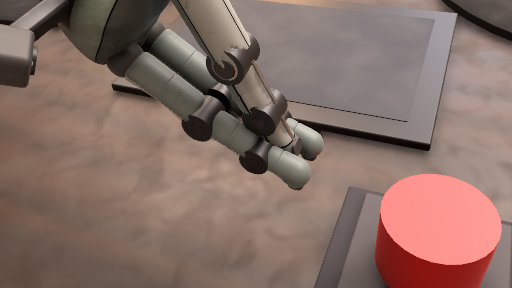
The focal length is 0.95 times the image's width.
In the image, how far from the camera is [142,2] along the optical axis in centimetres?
21.2

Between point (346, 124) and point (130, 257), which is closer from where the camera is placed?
point (130, 257)

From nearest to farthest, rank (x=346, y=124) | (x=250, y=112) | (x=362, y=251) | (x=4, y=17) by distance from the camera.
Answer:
(x=250, y=112)
(x=362, y=251)
(x=346, y=124)
(x=4, y=17)

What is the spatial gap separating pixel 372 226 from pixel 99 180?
0.662 feet

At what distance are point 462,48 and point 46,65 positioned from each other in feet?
1.326

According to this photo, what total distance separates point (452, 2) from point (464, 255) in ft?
1.158

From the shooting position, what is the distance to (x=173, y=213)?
1.097 ft

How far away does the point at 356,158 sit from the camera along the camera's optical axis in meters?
0.358

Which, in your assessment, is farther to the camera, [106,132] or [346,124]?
[106,132]

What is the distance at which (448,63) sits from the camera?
43.5 cm

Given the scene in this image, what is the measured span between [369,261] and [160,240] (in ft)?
0.440

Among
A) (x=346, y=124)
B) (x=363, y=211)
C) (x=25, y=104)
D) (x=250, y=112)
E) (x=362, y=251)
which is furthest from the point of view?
(x=25, y=104)

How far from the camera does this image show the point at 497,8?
470 millimetres

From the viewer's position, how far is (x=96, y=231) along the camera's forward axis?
32.9 cm

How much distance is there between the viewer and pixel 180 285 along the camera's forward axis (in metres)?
0.293

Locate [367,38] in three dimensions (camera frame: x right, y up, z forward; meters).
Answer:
(0.105, 0.100, 0.460)

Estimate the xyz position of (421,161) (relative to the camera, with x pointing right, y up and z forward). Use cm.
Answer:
(11.9, -1.3, 35.0)

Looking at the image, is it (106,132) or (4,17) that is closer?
(106,132)

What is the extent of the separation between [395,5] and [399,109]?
188mm

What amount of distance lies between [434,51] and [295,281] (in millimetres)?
260

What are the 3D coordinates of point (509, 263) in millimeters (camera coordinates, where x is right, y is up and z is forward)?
(137, -65, 264)

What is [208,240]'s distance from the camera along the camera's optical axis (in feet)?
1.034

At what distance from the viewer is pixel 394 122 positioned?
1.218ft
